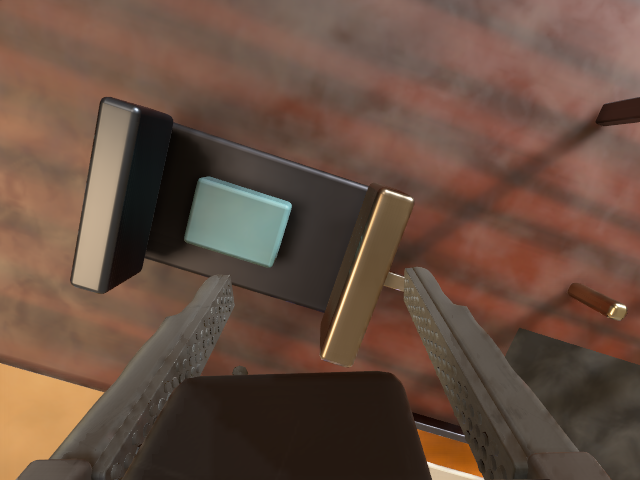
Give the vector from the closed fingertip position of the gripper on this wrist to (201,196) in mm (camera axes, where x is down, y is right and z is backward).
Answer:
(-56, -91, -107)

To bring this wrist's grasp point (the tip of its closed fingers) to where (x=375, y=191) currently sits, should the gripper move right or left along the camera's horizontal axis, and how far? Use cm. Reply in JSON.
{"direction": "right", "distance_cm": 3.8}

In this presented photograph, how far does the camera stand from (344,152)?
11.42 inches

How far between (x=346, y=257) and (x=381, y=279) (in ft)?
0.136

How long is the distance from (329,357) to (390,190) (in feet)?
0.403

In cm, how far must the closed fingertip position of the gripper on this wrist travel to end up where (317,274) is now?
14.1

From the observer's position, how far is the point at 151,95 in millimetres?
283

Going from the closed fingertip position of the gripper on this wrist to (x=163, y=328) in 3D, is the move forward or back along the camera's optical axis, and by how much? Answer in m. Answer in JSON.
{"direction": "back", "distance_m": 0.045}

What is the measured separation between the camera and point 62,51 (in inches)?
10.88

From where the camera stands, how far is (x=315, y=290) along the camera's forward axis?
311 mm

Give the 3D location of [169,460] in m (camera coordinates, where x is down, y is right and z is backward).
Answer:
(0.023, -0.015, -0.036)

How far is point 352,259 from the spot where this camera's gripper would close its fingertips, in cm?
7.6

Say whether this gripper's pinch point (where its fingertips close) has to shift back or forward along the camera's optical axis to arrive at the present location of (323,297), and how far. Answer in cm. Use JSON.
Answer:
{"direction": "forward", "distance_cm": 14.5}

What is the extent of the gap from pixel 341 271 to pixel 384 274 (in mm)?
45

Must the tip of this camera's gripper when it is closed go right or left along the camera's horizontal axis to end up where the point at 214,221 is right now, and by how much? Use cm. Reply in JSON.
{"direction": "left", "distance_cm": 8.2}

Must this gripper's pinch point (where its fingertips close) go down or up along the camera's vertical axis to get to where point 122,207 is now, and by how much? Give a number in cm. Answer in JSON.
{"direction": "up", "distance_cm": 4.4}

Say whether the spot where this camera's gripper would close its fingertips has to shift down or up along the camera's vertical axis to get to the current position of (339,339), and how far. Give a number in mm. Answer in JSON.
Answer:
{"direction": "down", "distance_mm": 47}

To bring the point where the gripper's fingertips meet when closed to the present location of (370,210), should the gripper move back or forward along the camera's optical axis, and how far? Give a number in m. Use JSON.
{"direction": "forward", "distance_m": 0.062}

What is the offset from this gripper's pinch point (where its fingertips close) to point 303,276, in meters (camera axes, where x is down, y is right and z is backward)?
(0.010, -0.013, -0.141)

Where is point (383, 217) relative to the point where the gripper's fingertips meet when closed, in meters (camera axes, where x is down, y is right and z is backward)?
(-0.037, 0.042, -0.059)
